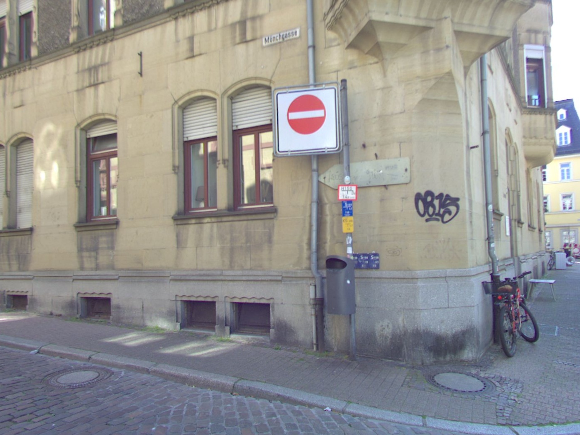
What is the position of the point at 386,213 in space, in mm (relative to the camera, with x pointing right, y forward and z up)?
(1232, 5376, 45)

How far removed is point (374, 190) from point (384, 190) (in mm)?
134

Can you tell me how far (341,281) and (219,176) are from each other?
3936mm

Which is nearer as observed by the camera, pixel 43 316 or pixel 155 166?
pixel 155 166

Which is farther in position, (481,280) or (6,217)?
(6,217)

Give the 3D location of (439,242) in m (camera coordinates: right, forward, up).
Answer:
(1.88, 5.30, -0.31)

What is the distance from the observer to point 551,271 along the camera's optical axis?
65.4 ft

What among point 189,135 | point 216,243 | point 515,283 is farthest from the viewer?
point 189,135

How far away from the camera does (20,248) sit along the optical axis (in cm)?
858

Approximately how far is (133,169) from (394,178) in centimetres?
454

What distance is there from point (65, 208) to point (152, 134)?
8.12 feet

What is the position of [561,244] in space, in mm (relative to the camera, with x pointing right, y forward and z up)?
(25438, 39713, -2446)

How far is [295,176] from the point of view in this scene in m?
10.5

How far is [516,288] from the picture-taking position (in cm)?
569

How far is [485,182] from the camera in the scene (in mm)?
6509

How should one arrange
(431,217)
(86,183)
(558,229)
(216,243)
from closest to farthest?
(431,217) → (216,243) → (86,183) → (558,229)

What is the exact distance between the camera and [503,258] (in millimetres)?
6498

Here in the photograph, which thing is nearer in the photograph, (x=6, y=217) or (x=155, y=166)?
(x=155, y=166)

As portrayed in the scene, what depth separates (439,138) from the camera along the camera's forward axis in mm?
5416

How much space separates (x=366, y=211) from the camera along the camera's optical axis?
548 cm

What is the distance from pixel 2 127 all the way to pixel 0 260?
282 cm

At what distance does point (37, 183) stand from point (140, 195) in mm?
2880

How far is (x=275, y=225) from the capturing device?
239 inches
